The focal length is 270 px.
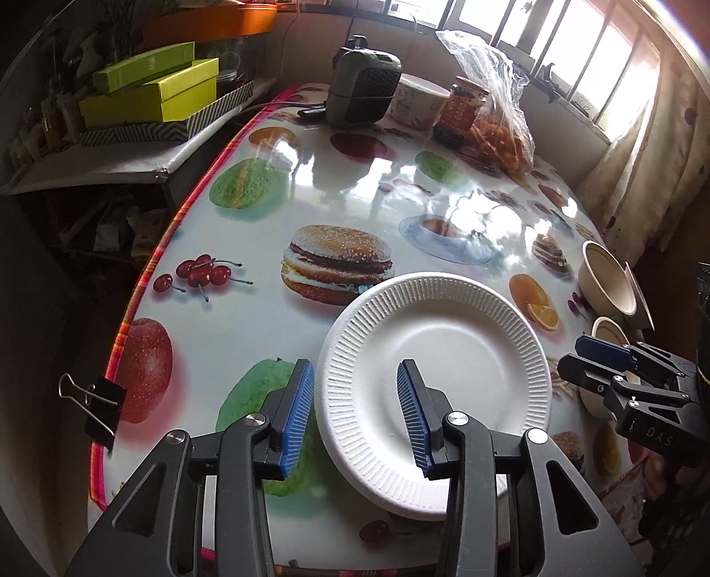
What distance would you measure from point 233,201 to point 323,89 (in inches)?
16.33

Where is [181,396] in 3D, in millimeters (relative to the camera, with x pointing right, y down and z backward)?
(-114, 65, -147)

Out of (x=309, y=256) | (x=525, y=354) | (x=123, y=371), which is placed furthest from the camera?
(x=309, y=256)

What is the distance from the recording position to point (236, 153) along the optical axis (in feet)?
0.927

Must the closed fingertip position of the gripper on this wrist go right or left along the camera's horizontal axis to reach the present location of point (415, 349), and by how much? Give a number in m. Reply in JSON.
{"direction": "right", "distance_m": 0.044}

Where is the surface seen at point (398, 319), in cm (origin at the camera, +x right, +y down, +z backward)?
(3.3, 1.5, -19.6)

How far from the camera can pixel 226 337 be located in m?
0.175

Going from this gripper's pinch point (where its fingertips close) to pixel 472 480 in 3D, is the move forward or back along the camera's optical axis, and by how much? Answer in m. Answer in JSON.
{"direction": "back", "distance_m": 0.079}

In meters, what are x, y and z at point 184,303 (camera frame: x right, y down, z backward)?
(-0.128, 0.004, -0.179)

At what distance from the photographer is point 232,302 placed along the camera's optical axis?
18.9 cm

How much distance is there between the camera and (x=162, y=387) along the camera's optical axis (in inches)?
5.75

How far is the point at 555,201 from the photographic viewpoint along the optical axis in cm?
44.0

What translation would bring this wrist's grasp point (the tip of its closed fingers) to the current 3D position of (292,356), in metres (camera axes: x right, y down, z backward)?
(-0.041, 0.005, -0.049)

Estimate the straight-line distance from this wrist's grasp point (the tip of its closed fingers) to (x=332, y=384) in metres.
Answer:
0.037

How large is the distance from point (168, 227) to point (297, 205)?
5.14 inches

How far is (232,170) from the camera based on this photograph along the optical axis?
26.4cm

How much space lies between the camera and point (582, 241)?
380mm

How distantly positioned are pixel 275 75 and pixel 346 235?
602 mm

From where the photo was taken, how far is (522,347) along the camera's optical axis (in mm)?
183

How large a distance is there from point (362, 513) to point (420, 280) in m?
0.169

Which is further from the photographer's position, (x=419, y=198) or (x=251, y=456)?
(x=419, y=198)

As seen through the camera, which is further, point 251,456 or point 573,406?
point 573,406

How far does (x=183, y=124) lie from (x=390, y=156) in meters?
0.302

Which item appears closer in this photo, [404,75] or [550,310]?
[550,310]

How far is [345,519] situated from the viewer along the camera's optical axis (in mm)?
129

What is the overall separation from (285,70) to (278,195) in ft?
1.758

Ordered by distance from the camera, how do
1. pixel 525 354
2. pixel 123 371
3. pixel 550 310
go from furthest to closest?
pixel 550 310
pixel 525 354
pixel 123 371
